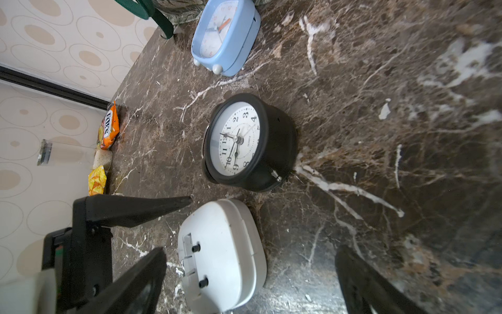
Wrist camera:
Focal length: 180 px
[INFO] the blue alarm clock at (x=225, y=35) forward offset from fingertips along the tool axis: 193 millimetres
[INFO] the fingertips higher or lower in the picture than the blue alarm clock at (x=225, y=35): lower
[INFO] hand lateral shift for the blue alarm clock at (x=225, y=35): 32 millimetres left
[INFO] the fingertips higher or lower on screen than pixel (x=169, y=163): lower
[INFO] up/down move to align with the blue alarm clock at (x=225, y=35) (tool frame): 114 millimetres up
